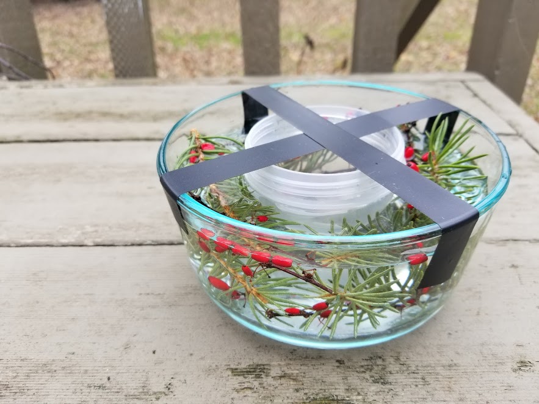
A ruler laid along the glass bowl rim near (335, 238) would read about 17 cm.
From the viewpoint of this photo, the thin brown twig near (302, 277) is 37 cm away.
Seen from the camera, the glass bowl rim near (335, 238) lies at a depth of 35 cm.
